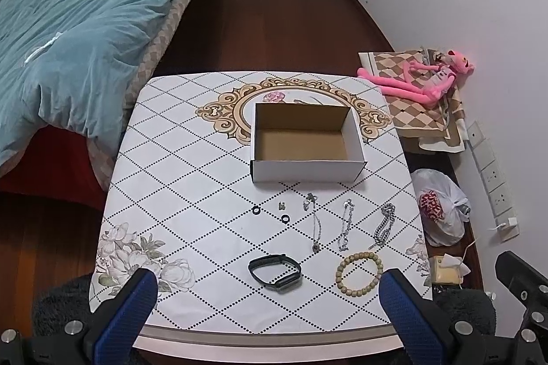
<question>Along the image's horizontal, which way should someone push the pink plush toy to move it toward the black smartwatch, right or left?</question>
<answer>Left</answer>
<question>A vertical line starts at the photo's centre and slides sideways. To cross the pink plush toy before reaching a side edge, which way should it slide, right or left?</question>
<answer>Right</answer>
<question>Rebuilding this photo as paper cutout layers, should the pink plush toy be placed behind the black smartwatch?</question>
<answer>Yes</answer>
